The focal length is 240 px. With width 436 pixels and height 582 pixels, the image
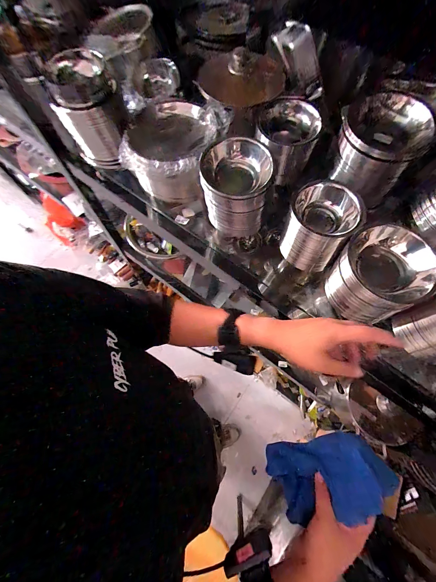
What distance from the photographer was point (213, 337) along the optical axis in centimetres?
41.7

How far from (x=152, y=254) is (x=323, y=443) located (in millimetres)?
793

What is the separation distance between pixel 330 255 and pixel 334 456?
1.044 ft

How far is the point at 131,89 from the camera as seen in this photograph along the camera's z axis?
607 mm

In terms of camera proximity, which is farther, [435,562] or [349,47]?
[435,562]

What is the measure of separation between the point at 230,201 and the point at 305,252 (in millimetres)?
172

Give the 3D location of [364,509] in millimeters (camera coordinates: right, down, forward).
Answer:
(196, 292, 327)

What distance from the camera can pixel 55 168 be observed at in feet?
3.04

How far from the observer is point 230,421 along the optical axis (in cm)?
142.5

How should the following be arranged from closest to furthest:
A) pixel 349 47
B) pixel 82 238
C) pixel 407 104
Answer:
pixel 407 104 → pixel 349 47 → pixel 82 238

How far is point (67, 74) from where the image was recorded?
1.571 feet

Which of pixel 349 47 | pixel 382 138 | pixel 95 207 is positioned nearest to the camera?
pixel 382 138

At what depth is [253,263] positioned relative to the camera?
1067 mm

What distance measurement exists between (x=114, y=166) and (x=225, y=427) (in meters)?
1.25

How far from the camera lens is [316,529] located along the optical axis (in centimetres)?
32.9

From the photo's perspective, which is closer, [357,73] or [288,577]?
[288,577]

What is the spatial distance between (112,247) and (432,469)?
1682 millimetres

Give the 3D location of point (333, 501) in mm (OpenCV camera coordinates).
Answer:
(161, 293, 339)

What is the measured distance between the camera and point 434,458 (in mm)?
649

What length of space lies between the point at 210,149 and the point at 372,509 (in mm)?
599

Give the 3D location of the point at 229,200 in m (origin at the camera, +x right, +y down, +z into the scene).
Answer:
(0.019, -0.151, 0.407)

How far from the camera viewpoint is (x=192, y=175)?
46.7 cm

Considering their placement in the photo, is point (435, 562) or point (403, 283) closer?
point (403, 283)
